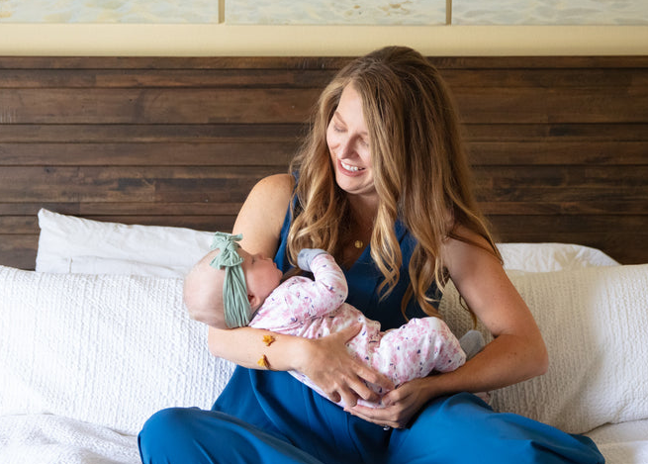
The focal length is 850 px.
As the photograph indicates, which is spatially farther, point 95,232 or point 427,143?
point 95,232

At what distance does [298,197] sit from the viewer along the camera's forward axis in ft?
5.96

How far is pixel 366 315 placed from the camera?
1.73 meters

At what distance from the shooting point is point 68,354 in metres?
1.82

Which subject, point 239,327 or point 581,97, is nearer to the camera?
point 239,327

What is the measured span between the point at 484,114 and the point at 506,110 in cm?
6

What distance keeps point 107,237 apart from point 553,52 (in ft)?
4.45

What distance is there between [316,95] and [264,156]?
0.22m

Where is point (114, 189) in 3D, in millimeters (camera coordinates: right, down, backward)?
(-579, -118, -2344)

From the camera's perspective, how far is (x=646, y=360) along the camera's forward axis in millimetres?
1782

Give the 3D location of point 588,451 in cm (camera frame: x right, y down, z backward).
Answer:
(45, 37, -144)

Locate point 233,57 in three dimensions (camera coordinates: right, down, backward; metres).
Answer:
(-0.25, -0.48, -2.34)

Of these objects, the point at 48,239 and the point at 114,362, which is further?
the point at 48,239

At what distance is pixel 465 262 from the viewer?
1728 millimetres

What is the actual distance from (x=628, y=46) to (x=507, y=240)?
673mm

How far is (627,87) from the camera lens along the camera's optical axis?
7.69ft

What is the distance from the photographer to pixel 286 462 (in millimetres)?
1392

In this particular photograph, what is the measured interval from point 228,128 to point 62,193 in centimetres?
49

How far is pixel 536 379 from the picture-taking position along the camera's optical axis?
1.80 m

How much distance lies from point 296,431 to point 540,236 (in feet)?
3.49

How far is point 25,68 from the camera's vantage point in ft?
7.61
